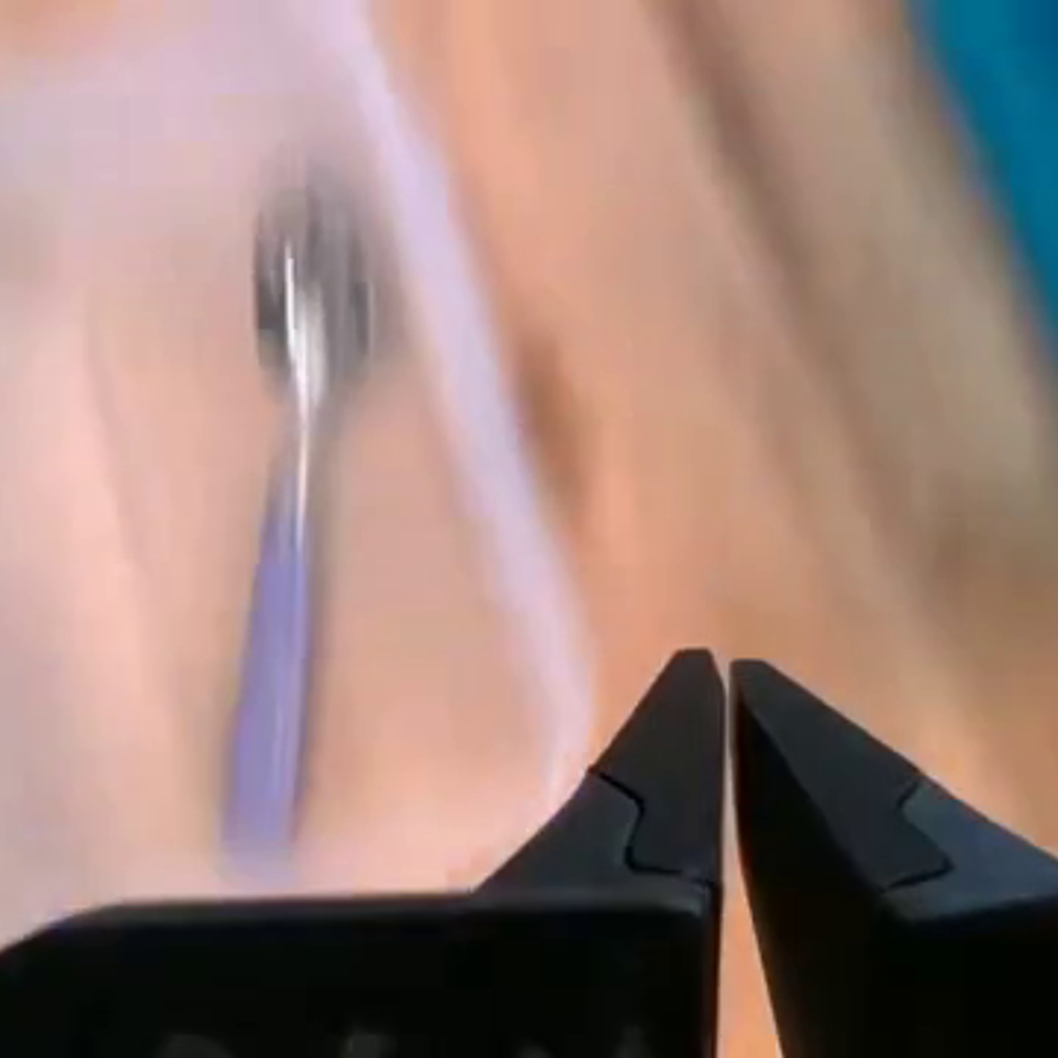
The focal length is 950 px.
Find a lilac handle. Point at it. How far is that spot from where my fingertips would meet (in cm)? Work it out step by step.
Where the fingertips would meet: pixel (743, 692), depth ~ 10.9 cm
Lilac handle: pixel (271, 703), depth ~ 23.8 cm
Forward = object depth - fingertip depth = 23.8 - 10.9 = 12.9 cm
Right of the fingertips ~ -10.6 cm
Down from the fingertips ~ 2.5 cm
Total distance = sqrt(forward**2 + right**2 + down**2) = sqrt(12.9**2 + (-10.6)**2 + 2.5**2) = 16.9 cm
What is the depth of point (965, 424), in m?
0.217
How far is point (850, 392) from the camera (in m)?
0.221
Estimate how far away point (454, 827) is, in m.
0.229
